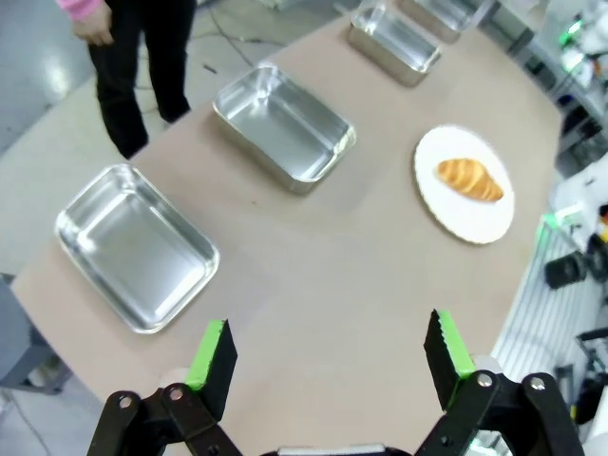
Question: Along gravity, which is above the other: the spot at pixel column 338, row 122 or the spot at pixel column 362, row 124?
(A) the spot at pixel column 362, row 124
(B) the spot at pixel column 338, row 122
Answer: B

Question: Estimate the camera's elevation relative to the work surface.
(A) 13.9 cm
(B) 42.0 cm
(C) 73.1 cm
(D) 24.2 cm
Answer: B

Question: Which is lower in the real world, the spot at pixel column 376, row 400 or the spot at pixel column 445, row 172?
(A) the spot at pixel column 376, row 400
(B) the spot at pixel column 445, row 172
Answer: A

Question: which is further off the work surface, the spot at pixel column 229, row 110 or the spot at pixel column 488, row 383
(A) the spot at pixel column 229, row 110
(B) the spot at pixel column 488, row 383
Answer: B

